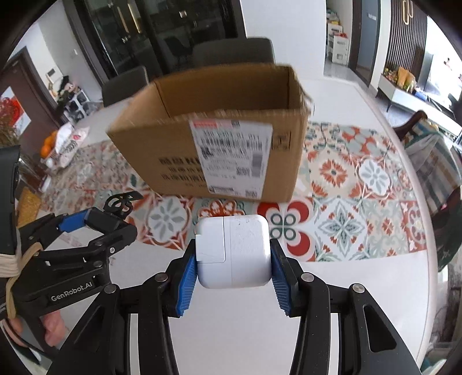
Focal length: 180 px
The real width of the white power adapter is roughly 1.7 in.
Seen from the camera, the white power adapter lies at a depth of 3.8 in.
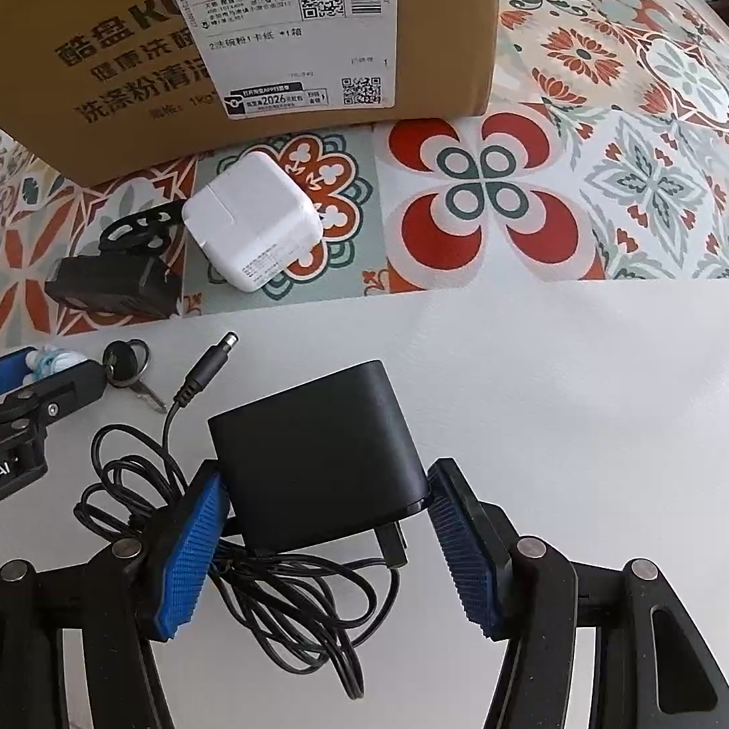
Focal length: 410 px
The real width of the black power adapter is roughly 2.0 in.
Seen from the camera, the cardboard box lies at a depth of 4.2 in.
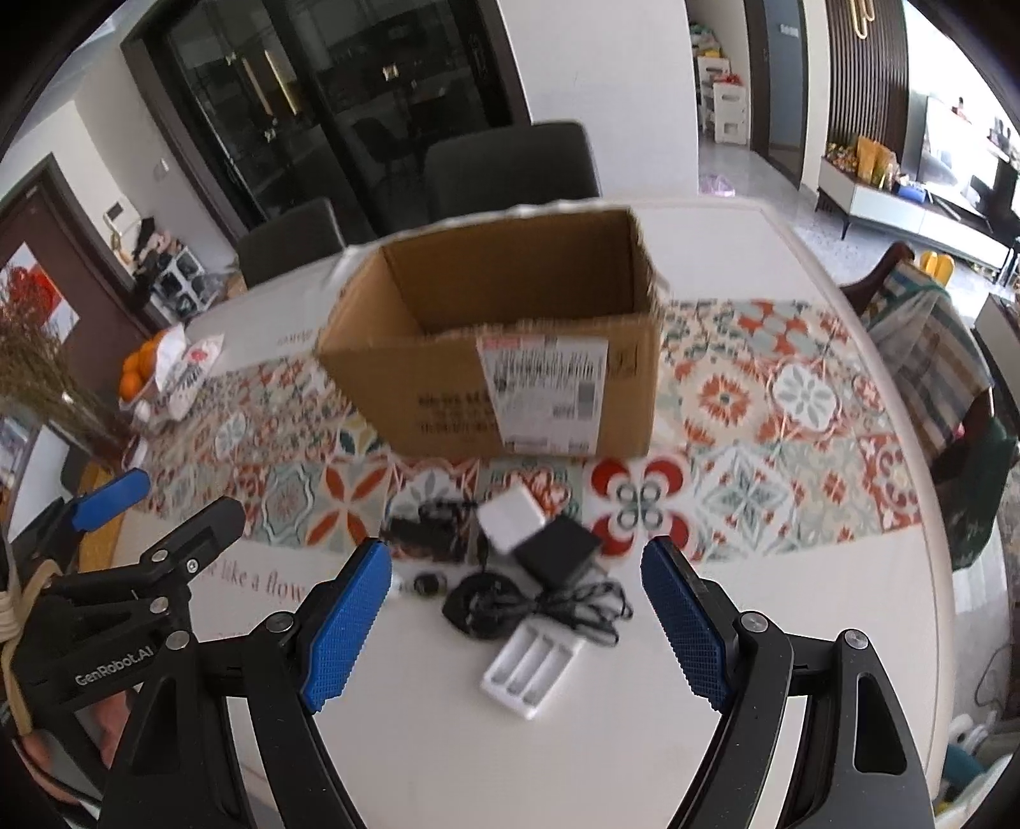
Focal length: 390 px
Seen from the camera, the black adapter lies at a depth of 10.6 in.
